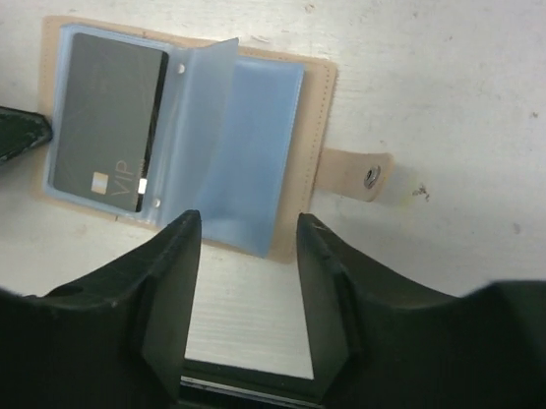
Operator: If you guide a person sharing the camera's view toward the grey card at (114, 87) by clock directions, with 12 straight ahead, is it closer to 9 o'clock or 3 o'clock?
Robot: 9 o'clock
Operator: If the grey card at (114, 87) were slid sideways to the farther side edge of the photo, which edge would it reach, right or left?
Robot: right
